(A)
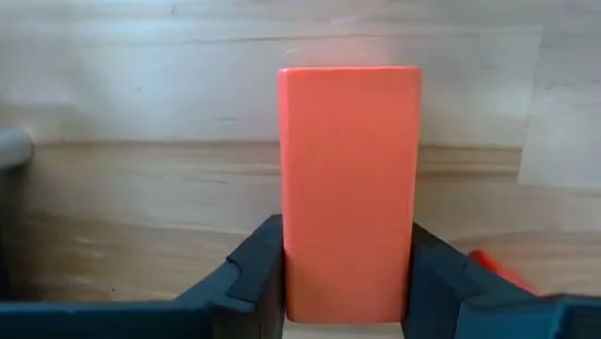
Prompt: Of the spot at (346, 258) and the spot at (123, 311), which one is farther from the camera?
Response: The spot at (346, 258).

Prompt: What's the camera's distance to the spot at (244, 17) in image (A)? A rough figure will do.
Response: 9cm.

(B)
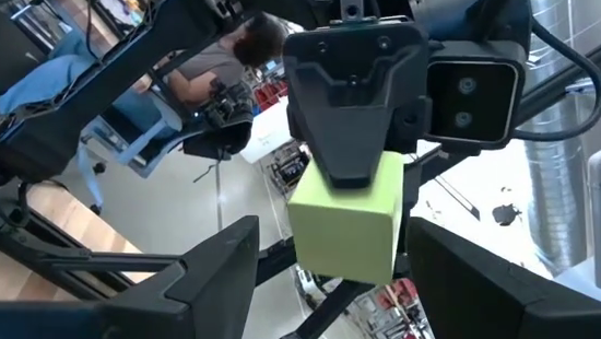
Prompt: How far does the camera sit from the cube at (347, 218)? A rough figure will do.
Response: 12cm.

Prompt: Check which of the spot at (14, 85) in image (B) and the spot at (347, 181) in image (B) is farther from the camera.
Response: The spot at (14, 85) in image (B).

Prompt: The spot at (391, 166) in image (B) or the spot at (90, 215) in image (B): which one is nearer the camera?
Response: The spot at (391, 166) in image (B).

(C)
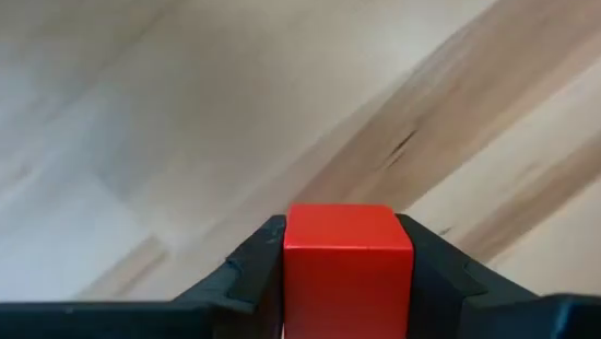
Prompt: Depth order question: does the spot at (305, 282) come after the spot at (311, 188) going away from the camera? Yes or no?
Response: No.

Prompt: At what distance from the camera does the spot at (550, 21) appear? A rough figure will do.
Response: 13cm.

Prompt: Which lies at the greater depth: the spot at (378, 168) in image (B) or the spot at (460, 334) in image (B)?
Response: The spot at (378, 168) in image (B).

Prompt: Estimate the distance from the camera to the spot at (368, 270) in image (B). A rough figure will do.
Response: 13cm.

